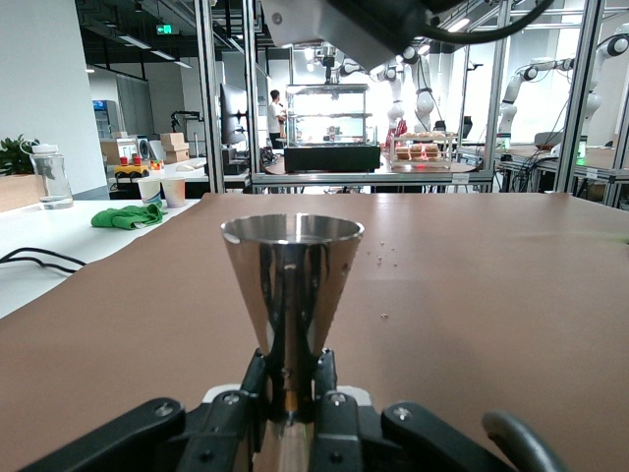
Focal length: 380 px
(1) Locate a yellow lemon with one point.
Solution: I can't see the yellow lemon here.
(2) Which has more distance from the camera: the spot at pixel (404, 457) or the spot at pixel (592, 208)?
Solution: The spot at pixel (592, 208)
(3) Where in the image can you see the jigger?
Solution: (293, 280)
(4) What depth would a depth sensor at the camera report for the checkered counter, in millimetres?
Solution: No checkered counter in view, so I can't say.
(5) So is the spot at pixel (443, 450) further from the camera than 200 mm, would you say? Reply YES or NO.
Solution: NO
